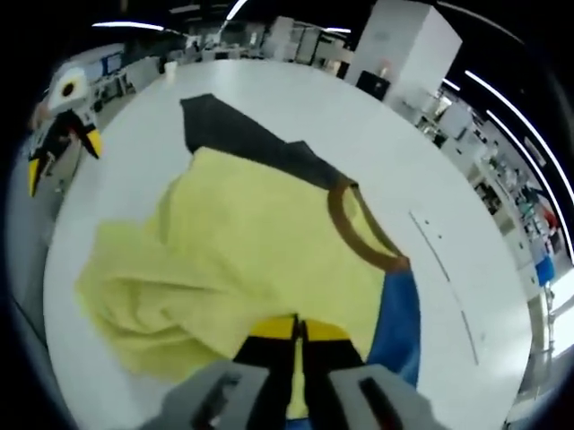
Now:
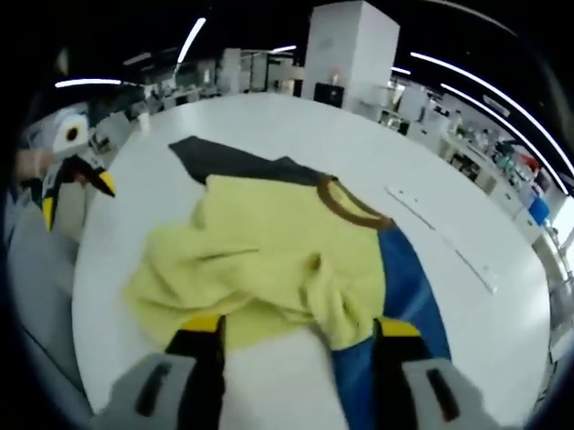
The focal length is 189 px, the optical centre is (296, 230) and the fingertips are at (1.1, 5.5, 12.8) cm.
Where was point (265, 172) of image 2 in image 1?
[271, 157]
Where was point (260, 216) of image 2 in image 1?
[244, 218]
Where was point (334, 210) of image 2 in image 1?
[341, 230]
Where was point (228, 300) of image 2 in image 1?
[175, 332]
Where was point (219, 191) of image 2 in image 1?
[205, 172]
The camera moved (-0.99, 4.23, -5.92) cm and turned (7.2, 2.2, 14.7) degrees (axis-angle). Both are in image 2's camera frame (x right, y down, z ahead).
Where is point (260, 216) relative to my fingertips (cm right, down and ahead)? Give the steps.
In image 1: (244, 218)
Lens distortion: small
Without the rotation = (244, 218) rotated by (-7.2, -2.2, -14.7) degrees = (238, 256)
Shift in y = 256 - 216 = 40 px
Pixels from centre = 256 - 230 = 26 px
Depth = (focal length * move down - pixels from centre * move ahead) / shift = (189 * 4.23 - 26 * (-5.92)) / 40 = (799.47 - (-153.92)) / 40 = 953.39 / 40 = 23.8 cm
Right of the camera = (x - centre x) * depth / focal length = (260 - 296) * 23.8 / 189 = -4.5 cm
Down from the camera = (y - centre y) * depth / focal length = (216 - 230) * 23.8 / 189 = -1.8 cm
From the fingertips = (right, down, depth) - fingertips = (-4.5, -1.8, 23.8) - (1.1, 5.5, 12.8) = (-5.6, -7.3, 11.0) cm
Between the fingers? no
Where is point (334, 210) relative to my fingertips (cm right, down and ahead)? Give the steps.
In image 1: (341, 230)
Lens distortion: small
Without the rotation = (341, 230) rotated by (-7.2, -2.2, -14.7) degrees = (335, 243)
Shift in y = 243 - 210 = 33 px
Pixels from centre = 243 - 230 = 13 px
Depth = (focal length * move down - pixels from centre * move ahead) / shift = (189 * 4.23 - 13 * (-5.92)) / 33 = (799.47 - (-76.96)) / 33 = 876.43 / 33 = 26.6 cm
Right of the camera ~ 5.6 cm
Down from the camera ~ -2.9 cm
From the fingertips = (right, down, depth) - fingertips = (5.6, -2.9, 26.6) - (1.1, 5.5, 12.8) = (4.5, -8.4, 13.8) cm
Between the fingers? no
